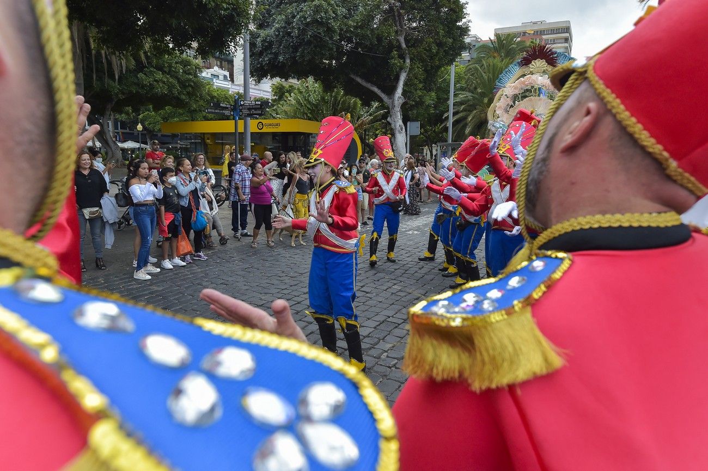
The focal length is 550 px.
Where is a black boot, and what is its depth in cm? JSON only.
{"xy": [353, 343], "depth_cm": 412.2}
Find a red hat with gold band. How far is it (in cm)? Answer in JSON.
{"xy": [331, 141], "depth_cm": 432.7}
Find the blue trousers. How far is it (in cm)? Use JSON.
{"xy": [333, 283], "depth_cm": 412.5}
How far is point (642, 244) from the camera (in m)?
1.647
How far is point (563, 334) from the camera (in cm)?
156.7
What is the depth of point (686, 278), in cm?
164.8
